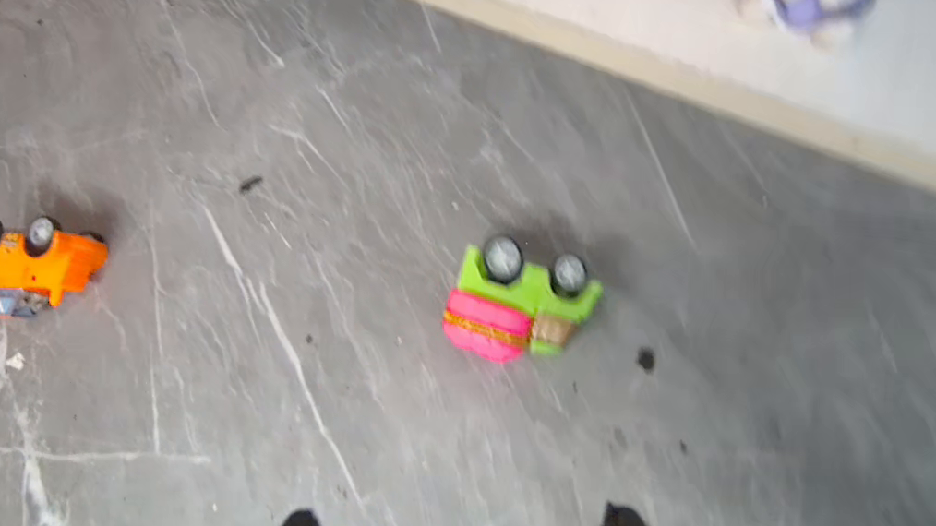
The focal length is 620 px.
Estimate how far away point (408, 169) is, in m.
0.250
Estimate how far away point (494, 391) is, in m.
0.221
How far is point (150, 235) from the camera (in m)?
0.255
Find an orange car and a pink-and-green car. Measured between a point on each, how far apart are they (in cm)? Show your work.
Orange car: pixel (34, 266), depth ~ 23.0 cm
Pink-and-green car: pixel (514, 308), depth ~ 20.6 cm
Offset across the image ~ 17.6 cm
Depth offset = 23.0 - 20.6 = 2.4 cm
Straight-line distance = sqrt(offset across the image**2 + depth offset**2) = sqrt(17.6**2 + 2.4**2) = 17.8 cm
